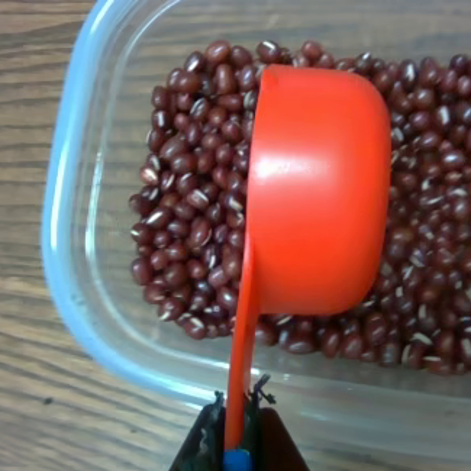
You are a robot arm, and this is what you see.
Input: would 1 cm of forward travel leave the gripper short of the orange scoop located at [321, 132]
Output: yes
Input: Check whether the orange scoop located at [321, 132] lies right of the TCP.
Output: yes
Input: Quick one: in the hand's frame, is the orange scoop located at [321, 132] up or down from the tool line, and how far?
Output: up 5.4 cm
